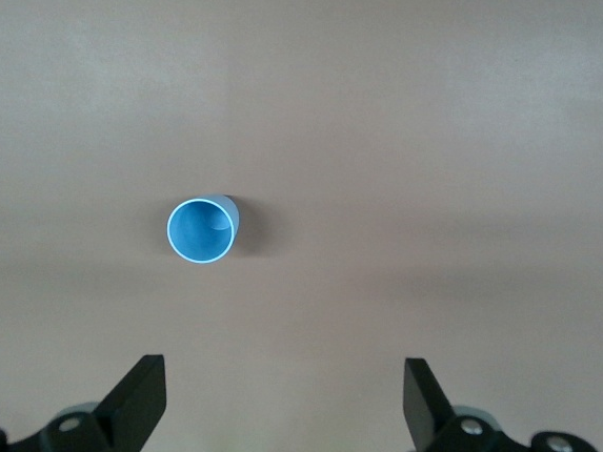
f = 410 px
The point at (173,72) closer than 100 centimetres to the lens? Answer in JSON.
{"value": true}
Estimate the real-world distance between the point at (173,72) and the point at (527,263). Report lengths in cm. Answer in JSON.
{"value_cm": 57.2}
How far away from the viewer does the point at (527,263) sit? Report lengths in cm. Answer in JSON.
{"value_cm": 59.2}
